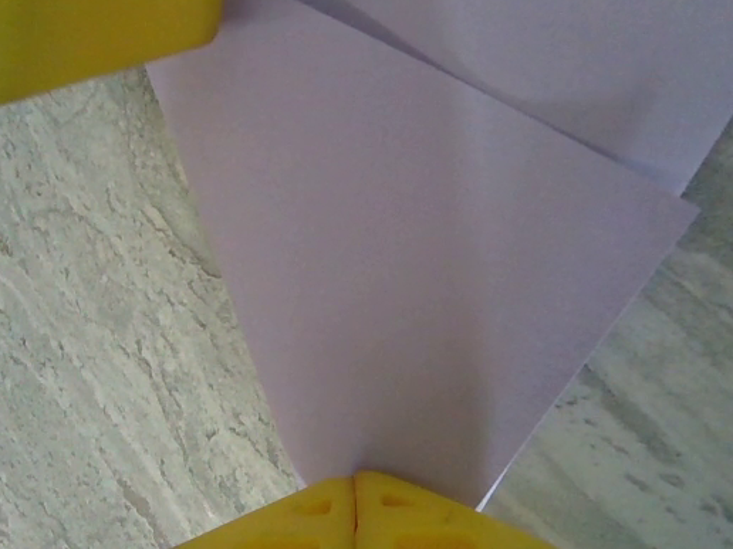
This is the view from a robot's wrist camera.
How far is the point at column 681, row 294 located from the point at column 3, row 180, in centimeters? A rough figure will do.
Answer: 13cm
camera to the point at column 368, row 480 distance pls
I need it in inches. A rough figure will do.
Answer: 3in
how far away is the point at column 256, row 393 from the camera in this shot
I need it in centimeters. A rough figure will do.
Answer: 10cm
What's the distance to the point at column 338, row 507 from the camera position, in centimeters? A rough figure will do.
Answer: 8cm
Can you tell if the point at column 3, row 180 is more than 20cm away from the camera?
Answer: no
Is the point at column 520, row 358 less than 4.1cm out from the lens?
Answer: no
